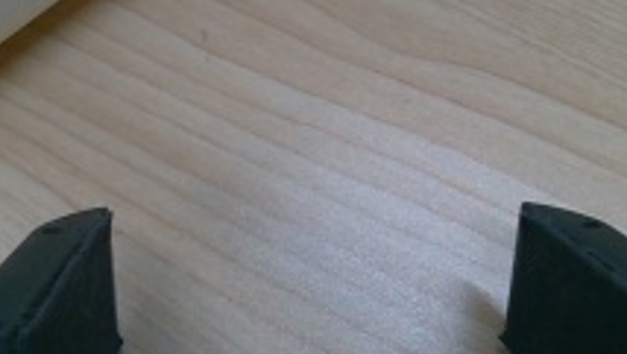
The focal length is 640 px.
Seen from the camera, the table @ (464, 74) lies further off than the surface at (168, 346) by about 1.4 in.
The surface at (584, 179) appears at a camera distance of 5.0 in.
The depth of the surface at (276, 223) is 4.6 in.
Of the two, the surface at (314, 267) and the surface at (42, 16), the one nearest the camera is the surface at (314, 267).
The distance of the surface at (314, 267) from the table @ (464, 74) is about 2.2 in.
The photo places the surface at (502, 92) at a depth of 5.4 in.
